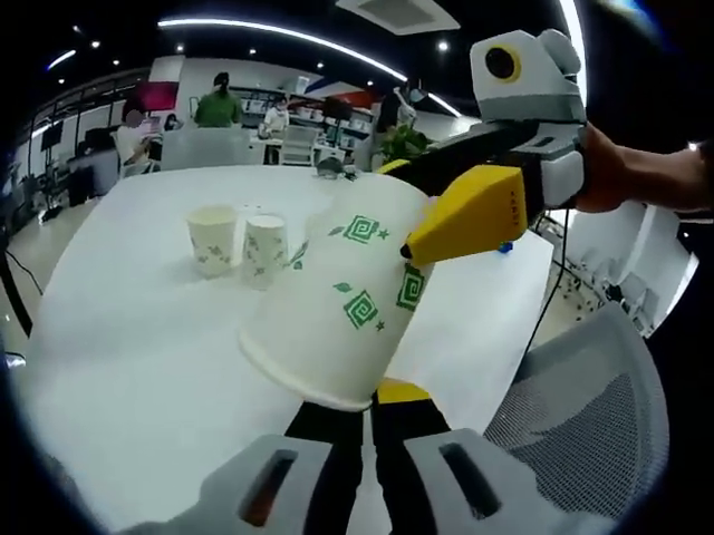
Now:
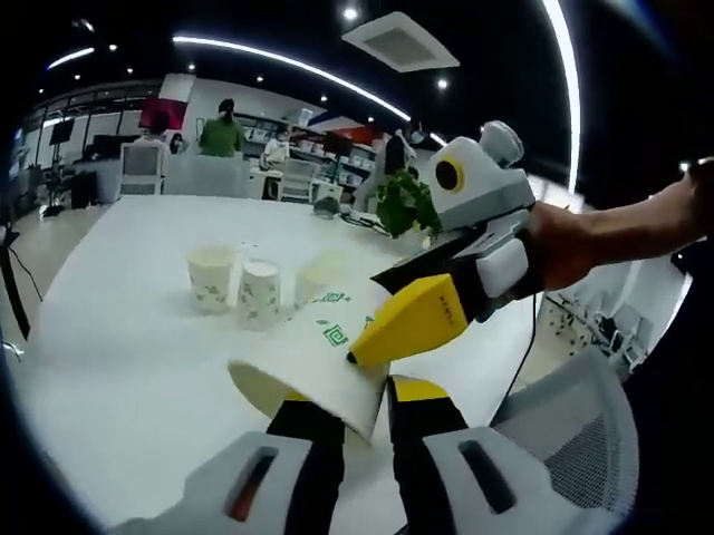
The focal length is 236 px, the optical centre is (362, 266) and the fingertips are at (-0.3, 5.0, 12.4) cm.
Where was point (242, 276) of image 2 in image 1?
[247, 231]
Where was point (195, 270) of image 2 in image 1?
[197, 230]
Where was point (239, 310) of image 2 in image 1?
[245, 268]
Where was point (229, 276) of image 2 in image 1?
[232, 236]
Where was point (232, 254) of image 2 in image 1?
[235, 213]
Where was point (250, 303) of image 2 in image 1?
[256, 259]
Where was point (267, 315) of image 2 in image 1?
[274, 271]
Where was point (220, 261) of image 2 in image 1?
[222, 218]
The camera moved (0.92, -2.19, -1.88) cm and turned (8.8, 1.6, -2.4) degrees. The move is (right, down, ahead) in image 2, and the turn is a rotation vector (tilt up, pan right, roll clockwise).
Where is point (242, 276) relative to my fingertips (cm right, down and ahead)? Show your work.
In image 1: (247, 231)
Lens distortion: too large to triangulate
Depth by eye ≈ 28.2 cm
Right of the camera ≈ -15.8 cm
Down from the camera ≈ 1.3 cm
Offset = (right, down, depth) − fingertips = (-15.8, 1.3, 28.2) − (-0.3, 5.0, 12.4) = (-15.5, -3.7, 15.8) cm
Between the fingers? no
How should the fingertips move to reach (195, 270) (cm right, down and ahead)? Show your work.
In image 1: (197, 230)
Lens distortion: too large to triangulate
Depth by eye ≈ 25.3 cm
Right of the camera ≈ -21.9 cm
Down from the camera ≈ 0.4 cm
Offset = (right, down, depth) − fingertips = (-21.9, 0.4, 25.3) − (-0.3, 5.0, 12.4) = (-21.6, -4.6, 12.9) cm
Between the fingers? no
